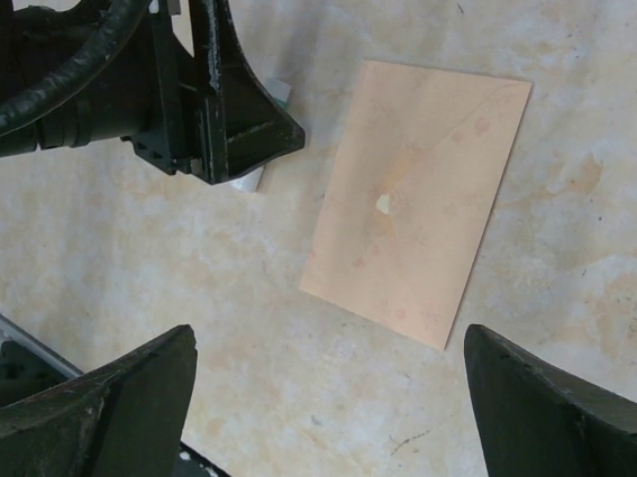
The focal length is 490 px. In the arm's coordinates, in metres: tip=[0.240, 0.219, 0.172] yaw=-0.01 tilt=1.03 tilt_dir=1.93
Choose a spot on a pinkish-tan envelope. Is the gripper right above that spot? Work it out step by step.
Pinkish-tan envelope: at (433, 119)
Spot straight below the gripper: (473, 315)
Offset right in the picture ≈ -0.022 m
Offset up in the picture ≈ 0.119 m
Picture right, in the arm's axes = (cos(yaw), sin(yaw)) = (cos(-0.01), sin(-0.01)) = (1.000, -0.010)
Picture up, in the arm's axes = (-sin(yaw), cos(yaw)) = (0.010, 1.000)
Move = offset right × picture right + offset up × picture up = -0.022 × (1.000, -0.010) + 0.119 × (0.010, 1.000) = (-0.021, 0.119) m
New position = tip + move = (0.240, 0.219) + (-0.021, 0.119) = (0.219, 0.338) m
Distance to move = √((-0.021)² + 0.119²) = 0.121 m
Lined up (within 0.02 m)? 0.121 ≥ 0.02, so no
